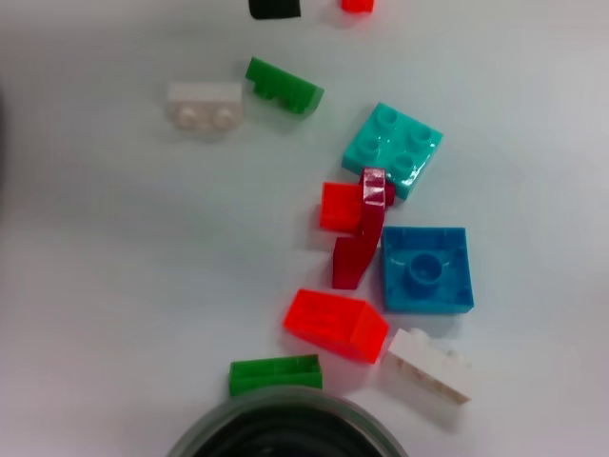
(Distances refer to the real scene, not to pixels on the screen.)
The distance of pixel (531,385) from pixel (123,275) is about 15.6 cm.
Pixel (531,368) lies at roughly 21.2 cm from the camera.
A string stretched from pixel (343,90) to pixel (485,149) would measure 6.7 cm.
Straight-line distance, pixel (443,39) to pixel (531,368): 15.3 cm.
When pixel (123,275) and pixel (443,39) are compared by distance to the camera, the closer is pixel (123,275).
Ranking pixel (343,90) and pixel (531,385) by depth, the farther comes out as pixel (343,90).
